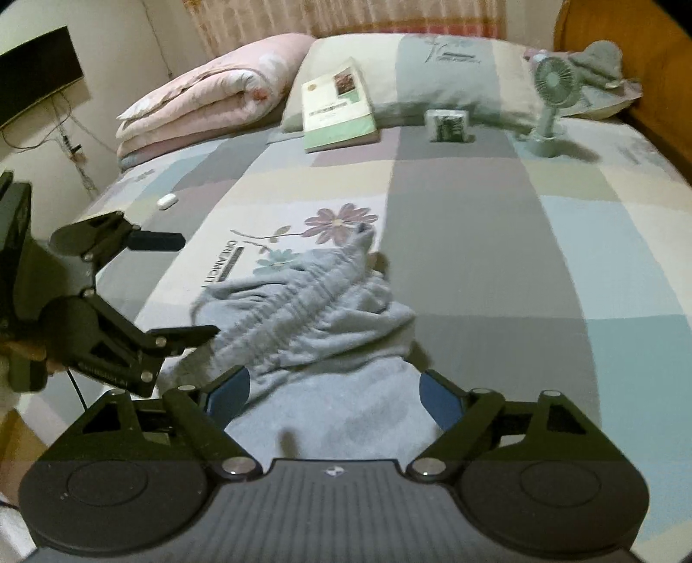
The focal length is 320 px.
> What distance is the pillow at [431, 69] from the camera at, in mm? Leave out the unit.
571
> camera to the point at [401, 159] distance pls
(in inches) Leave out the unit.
21.6
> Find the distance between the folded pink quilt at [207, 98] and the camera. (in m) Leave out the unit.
0.831
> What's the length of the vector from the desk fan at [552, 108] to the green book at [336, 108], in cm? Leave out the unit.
47.0
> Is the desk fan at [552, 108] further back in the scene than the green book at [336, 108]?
No.
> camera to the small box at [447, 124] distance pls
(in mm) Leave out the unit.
532
